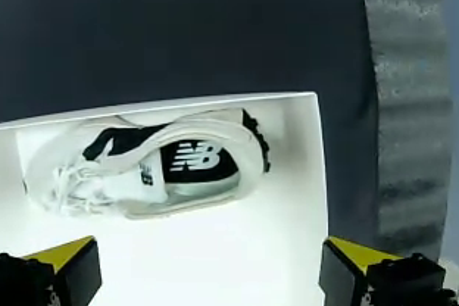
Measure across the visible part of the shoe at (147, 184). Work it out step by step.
Actual span ≈ 8.8 cm
Edges: (144, 126), (150, 216)
Apparent span = √((150 − 144)² + (216 − 126)²) = 90 px
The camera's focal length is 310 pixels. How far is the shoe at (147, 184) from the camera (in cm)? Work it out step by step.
Distance = focal length × actual span ÷ apparent span = 310 × 8.8 ÷ 90 = 30.3 cm
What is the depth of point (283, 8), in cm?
33.8
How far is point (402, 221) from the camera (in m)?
0.353
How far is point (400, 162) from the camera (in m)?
0.345
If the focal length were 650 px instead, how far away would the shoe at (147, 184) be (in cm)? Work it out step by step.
Distance = focal length × actual span ÷ apparent span = 650 × 8.8 ÷ 90 = 63.6 cm
